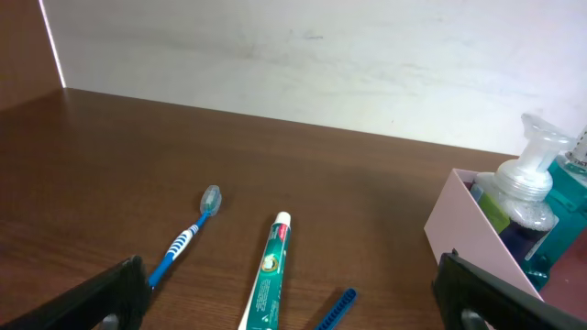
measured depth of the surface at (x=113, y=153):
0.443 meters.
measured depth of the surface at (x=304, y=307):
0.268 meters.
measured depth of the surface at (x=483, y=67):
0.535 meters.
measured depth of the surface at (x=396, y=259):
0.331 meters.
